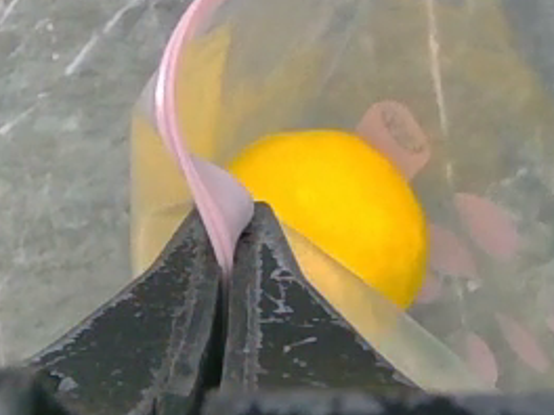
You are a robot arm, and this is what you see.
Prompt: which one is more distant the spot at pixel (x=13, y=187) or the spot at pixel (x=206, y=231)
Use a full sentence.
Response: As for the spot at pixel (x=13, y=187) and the spot at pixel (x=206, y=231), the farther away is the spot at pixel (x=13, y=187).

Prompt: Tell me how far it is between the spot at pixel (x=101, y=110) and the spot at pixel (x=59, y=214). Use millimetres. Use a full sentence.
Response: Between the spot at pixel (x=101, y=110) and the spot at pixel (x=59, y=214), the distance is 55mm.

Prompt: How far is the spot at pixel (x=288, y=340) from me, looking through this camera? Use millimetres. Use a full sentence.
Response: In this image, the depth of the spot at pixel (x=288, y=340) is roughly 89mm.

